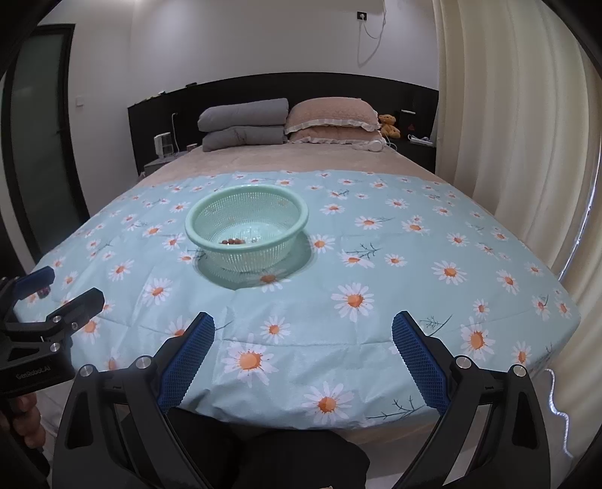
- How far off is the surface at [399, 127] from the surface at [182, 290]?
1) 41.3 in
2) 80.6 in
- 2
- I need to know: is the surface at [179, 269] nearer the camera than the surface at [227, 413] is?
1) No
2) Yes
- 1
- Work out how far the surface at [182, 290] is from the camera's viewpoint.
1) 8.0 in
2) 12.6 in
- 2
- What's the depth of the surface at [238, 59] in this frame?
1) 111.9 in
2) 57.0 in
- 2
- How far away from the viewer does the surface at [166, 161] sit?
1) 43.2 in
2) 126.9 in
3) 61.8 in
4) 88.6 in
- 3
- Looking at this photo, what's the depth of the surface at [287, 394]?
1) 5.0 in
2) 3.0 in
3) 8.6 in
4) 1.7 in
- 3
